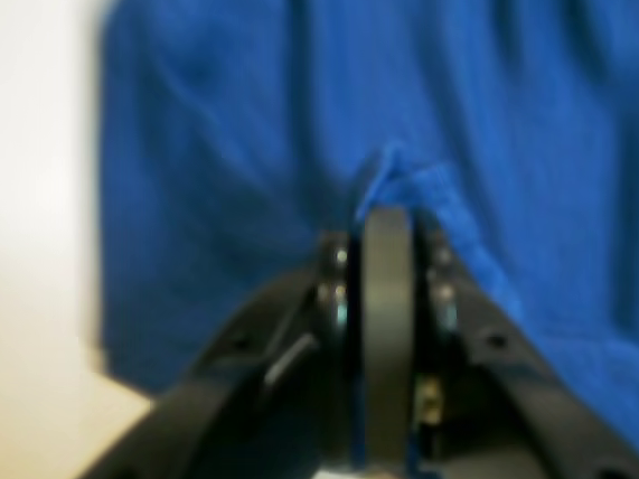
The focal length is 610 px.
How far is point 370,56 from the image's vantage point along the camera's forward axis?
20.0cm

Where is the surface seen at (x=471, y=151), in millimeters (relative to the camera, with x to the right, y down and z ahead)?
(47, -26, 183)

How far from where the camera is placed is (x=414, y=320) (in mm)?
98

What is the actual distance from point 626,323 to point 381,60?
110 millimetres

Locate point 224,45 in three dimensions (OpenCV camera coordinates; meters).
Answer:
(-0.030, -0.063, 0.206)

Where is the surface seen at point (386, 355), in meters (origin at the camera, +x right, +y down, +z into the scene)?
(0.011, 0.019, 0.097)

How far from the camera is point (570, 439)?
0.208 feet

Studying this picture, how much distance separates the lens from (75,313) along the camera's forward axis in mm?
188

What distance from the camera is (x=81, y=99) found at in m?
0.210

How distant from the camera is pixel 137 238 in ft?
0.625

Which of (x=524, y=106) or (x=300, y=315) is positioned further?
(x=524, y=106)

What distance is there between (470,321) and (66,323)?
0.459 ft

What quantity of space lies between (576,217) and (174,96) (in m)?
0.130

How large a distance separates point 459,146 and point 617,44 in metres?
0.062

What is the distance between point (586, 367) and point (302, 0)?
0.145 m

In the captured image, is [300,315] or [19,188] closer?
[300,315]

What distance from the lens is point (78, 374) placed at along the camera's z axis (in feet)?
0.599

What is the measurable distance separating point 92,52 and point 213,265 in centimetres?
9.0

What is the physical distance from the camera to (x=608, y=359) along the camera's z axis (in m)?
0.155

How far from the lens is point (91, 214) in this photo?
197 millimetres
